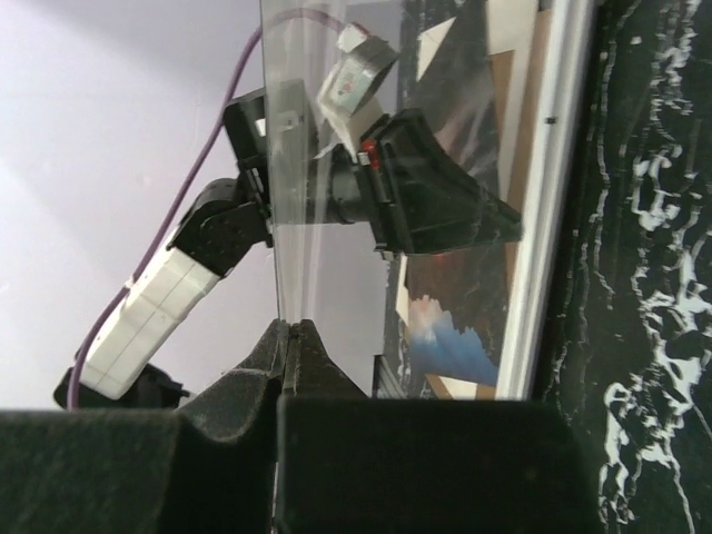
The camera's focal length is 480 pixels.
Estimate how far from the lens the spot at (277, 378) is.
93 mm
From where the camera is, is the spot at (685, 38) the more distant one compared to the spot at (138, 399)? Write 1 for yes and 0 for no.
0
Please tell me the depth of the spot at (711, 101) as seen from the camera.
242 mm
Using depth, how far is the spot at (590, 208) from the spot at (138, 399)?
445 mm
